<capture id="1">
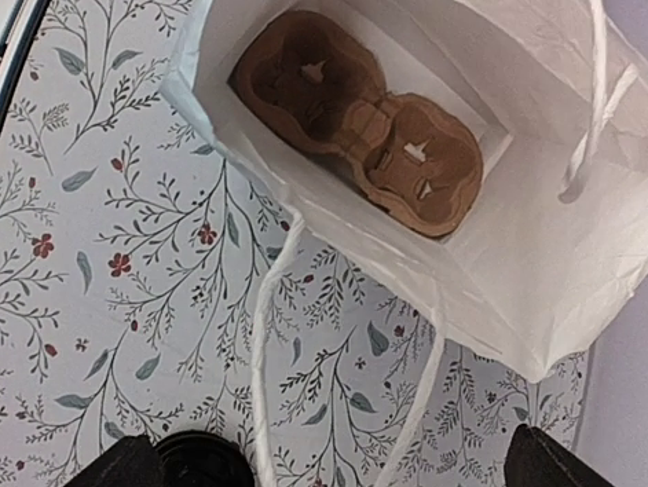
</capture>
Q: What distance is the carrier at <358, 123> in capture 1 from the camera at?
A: 26.5 cm.
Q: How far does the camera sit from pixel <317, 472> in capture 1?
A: 39.5 cm.
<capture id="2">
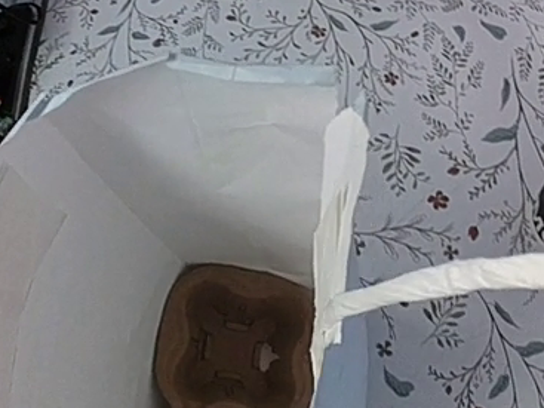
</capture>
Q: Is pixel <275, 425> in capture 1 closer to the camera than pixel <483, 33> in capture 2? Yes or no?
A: Yes.
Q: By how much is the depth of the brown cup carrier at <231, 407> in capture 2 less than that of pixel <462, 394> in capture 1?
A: 15.1 cm.
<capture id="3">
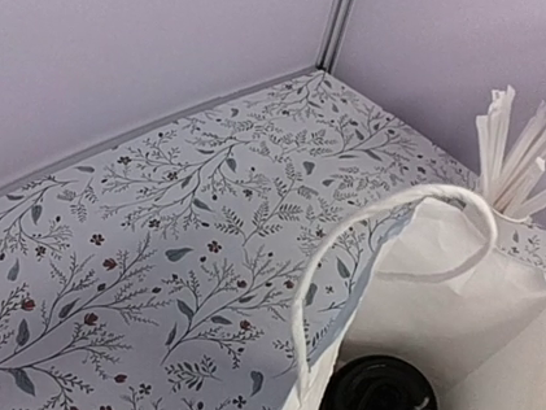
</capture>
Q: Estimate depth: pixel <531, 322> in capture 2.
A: 34.9 cm.
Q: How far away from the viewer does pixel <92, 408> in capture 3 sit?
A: 36.3 cm.
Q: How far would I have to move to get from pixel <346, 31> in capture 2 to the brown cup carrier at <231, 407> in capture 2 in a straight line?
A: 36.0 cm.
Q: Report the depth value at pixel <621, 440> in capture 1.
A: 50.7 cm.
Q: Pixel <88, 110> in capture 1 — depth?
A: 32.9 cm.
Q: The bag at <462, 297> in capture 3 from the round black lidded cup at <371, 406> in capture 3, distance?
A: 10.5 cm.
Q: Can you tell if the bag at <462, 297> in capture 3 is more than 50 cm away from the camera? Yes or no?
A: No.
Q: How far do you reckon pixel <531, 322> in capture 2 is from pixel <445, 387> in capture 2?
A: 8.6 cm.
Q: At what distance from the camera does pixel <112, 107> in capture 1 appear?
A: 33.7 cm.
